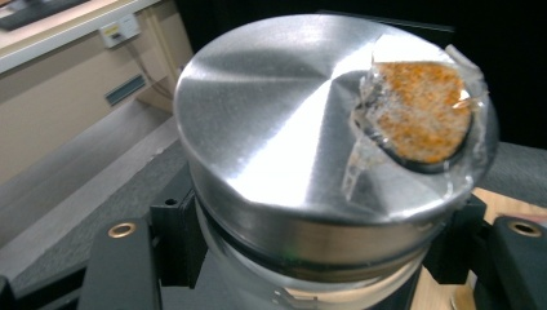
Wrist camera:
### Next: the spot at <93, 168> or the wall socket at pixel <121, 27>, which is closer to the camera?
wall socket at pixel <121, 27>

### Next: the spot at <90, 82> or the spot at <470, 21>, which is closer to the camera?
spot at <470, 21>

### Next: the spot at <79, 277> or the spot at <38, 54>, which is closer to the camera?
spot at <79, 277>

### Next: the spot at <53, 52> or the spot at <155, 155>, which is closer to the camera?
spot at <53, 52>

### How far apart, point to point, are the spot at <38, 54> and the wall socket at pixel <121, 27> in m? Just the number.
0.38

